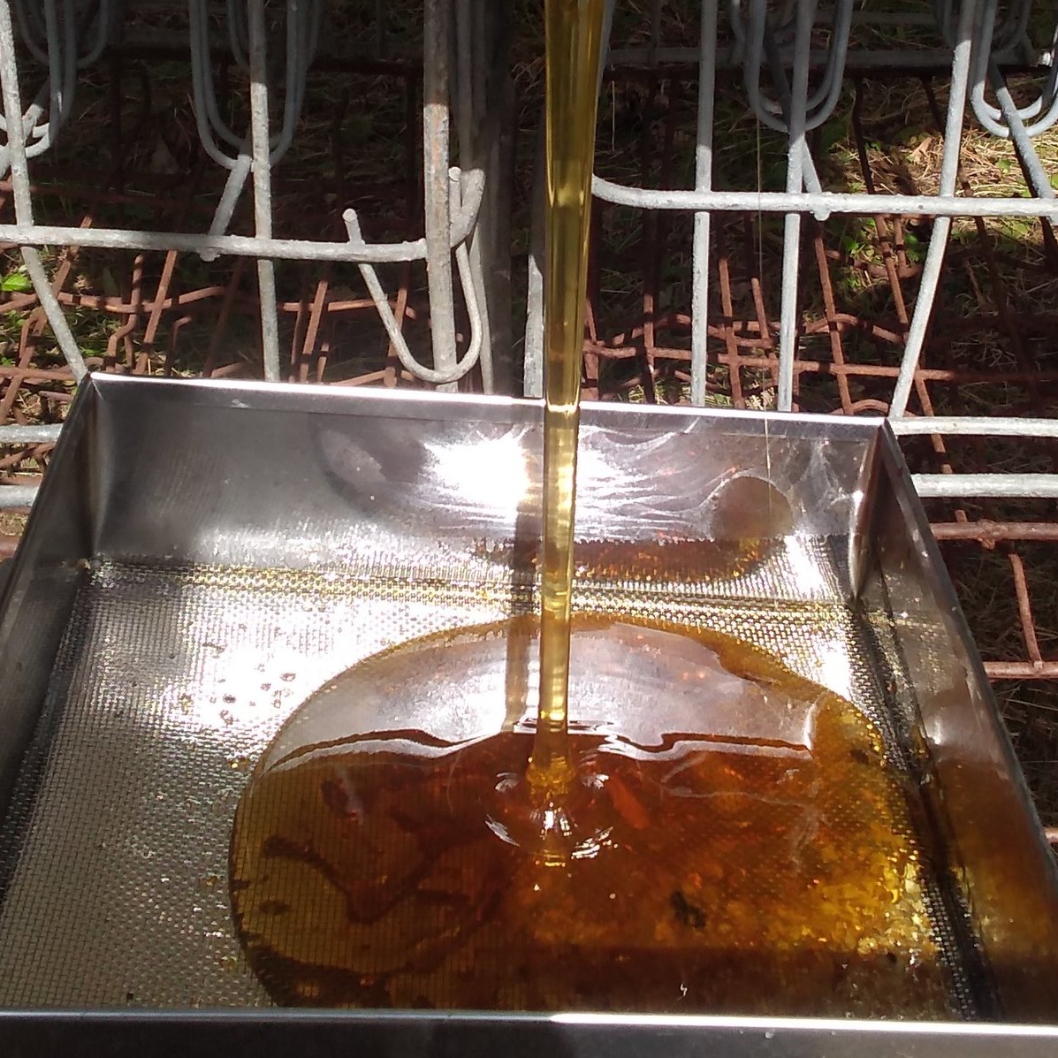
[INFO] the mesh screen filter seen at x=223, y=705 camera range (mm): 699
